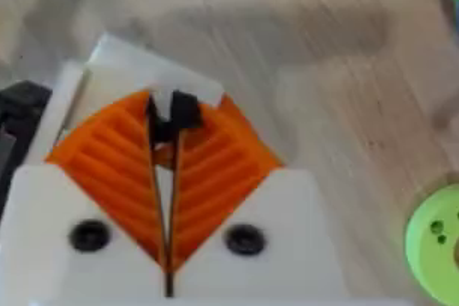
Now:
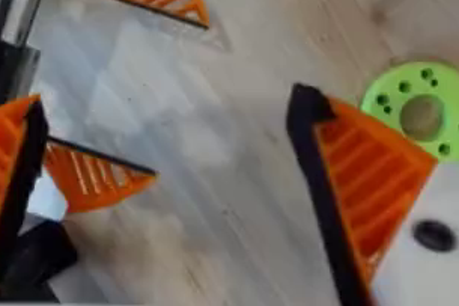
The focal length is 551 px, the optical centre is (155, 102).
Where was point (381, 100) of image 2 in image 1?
[435, 226]
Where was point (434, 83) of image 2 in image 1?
out of view
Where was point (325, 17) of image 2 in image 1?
[379, 118]
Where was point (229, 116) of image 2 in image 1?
hidden
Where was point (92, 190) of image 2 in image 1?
out of view
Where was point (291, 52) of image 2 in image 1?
[333, 155]
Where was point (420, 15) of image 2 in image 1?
out of view
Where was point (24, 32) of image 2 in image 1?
hidden
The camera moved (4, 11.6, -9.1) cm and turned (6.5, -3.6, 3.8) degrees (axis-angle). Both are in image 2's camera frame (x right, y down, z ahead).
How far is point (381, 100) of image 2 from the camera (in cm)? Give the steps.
In image 1: (435, 226)
Lens distortion: small
With the camera's turn undone = (435, 226) rotated by (-6.5, 3.6, -3.8) degrees = (500, 278)
Disparity in y = 278 − 100 = 178 px
Pixels from centre = 278 − 102 = 176 px
Depth = (focal length × move down − pixels from centre × move ahead) / disparity = (551 × 11.6 − 176 × (-9.1)) / 178 = (6391.6 − (-1601.6)) / 178 = 7993.2 / 178 = 44.9 cm
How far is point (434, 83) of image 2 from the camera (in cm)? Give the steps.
In image 1: out of view, so can't triangulate
Depth by eye ≈ 44.5 cm
